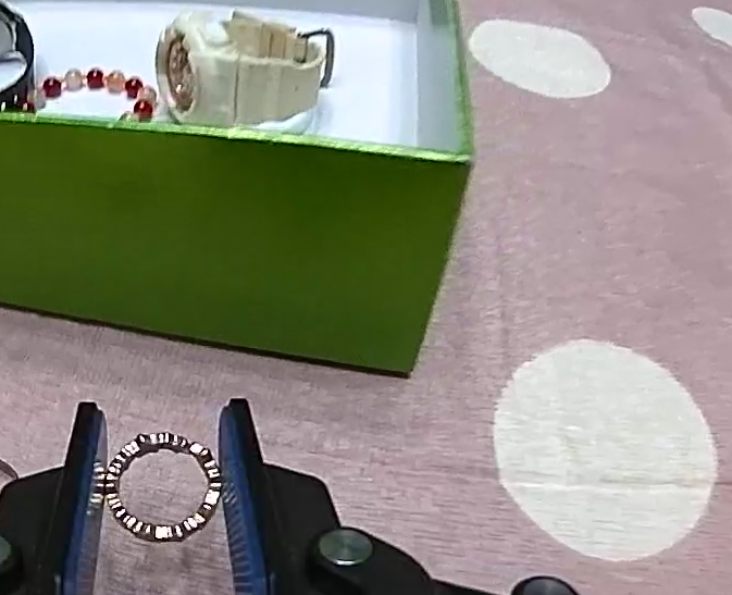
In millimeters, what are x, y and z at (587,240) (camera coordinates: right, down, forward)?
(80, -18, 230)

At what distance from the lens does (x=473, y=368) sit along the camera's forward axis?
0.19m

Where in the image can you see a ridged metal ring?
(161, 486)

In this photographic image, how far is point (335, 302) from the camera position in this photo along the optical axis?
164 mm

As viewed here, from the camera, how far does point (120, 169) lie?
0.443 feet

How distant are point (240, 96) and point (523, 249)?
4.34 inches

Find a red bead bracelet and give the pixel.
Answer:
[95,85]

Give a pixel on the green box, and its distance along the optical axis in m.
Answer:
(88, 243), 0.155 m

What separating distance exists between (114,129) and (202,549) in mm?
98

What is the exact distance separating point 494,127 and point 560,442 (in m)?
0.14

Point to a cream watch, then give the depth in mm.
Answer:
(243, 67), 215 mm

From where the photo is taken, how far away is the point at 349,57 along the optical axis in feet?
0.94

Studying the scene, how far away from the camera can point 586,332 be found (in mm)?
204

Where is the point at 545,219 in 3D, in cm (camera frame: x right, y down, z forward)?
(6.6, -2.6, 23.5)

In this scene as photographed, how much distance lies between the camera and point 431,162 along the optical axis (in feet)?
0.42

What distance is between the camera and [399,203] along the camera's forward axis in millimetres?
137

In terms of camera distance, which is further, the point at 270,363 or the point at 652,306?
the point at 652,306

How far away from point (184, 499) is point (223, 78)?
0.14m

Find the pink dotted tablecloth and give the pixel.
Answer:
[667, 219]

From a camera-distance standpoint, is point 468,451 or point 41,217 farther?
point 468,451

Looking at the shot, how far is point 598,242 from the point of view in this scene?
0.23m
